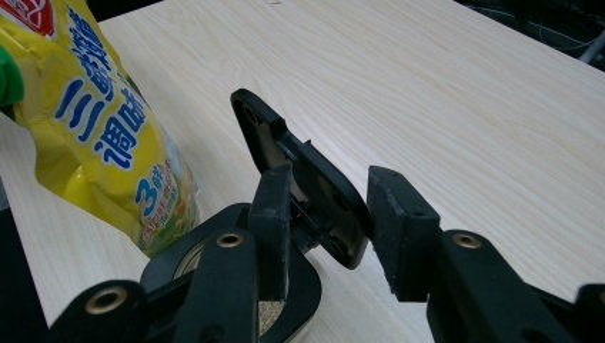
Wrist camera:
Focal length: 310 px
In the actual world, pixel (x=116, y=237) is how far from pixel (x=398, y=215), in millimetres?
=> About 252 mm.
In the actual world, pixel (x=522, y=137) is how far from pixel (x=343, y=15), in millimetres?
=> About 283 mm.
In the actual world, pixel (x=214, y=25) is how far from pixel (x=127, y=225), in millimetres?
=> About 355 mm.
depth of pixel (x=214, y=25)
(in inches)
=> About 16.7 in.
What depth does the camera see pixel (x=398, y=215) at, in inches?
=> About 2.9 in.
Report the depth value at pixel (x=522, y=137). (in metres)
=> About 0.317 m.
